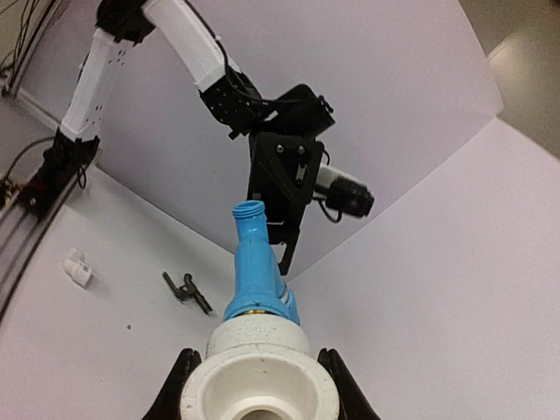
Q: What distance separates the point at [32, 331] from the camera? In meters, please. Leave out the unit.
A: 0.331
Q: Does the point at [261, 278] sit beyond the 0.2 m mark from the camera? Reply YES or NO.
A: NO
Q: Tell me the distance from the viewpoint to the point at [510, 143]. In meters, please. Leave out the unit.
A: 0.689
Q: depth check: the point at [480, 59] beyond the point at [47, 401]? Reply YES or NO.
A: YES
